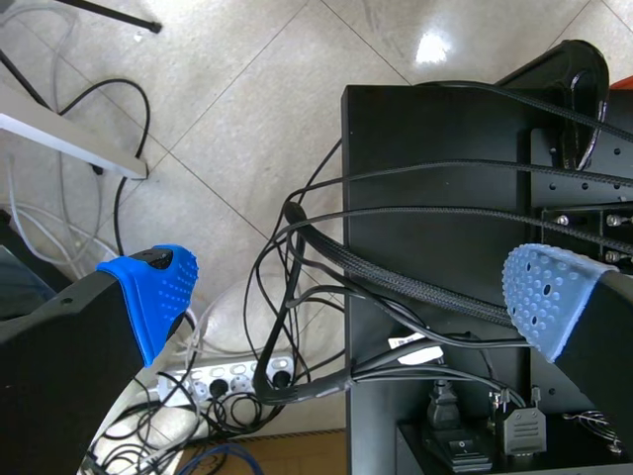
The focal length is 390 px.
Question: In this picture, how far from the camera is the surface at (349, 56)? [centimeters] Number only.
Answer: 82.2

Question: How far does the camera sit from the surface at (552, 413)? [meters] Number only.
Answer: 0.346

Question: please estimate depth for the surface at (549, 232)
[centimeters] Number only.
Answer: 33.4

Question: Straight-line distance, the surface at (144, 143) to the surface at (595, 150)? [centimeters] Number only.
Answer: 77.1

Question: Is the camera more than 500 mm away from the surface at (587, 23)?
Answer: yes

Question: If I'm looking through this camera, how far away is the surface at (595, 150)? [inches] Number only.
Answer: 13.4

